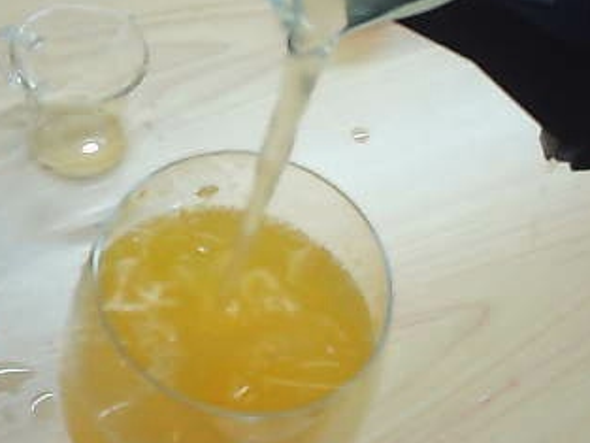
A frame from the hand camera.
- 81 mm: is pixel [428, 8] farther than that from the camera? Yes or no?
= yes
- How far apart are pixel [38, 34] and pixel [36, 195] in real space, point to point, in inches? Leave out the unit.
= 4.1
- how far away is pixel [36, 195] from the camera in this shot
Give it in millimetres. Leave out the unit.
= 410
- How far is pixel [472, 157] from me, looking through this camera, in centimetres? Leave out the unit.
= 48.5
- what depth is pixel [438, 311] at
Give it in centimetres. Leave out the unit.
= 42.4
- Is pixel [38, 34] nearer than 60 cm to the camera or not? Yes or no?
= yes
